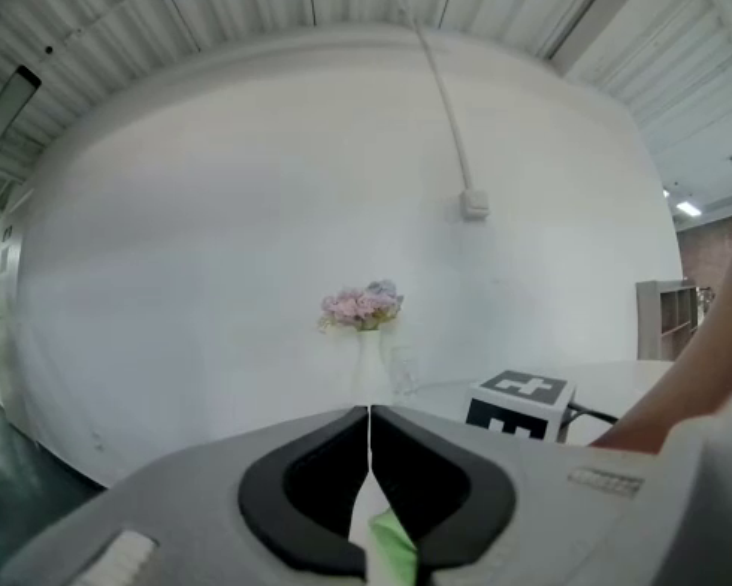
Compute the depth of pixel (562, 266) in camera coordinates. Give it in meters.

Around 0.719 meters.

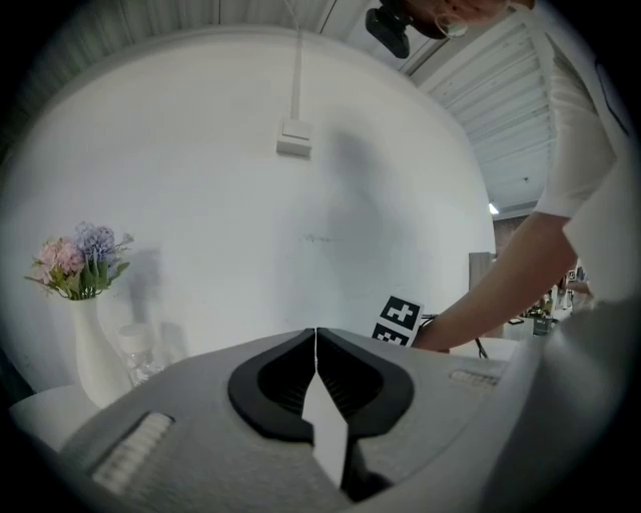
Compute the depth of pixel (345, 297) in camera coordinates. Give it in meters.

Around 0.376 meters.

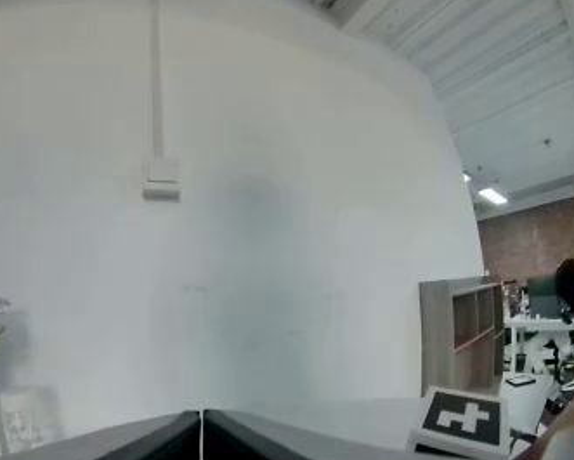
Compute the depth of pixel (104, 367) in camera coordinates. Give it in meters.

Around 0.395 meters.

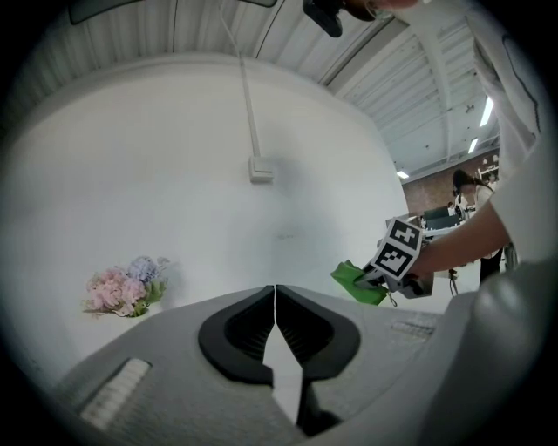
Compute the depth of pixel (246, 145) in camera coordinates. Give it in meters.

Around 0.499 meters.

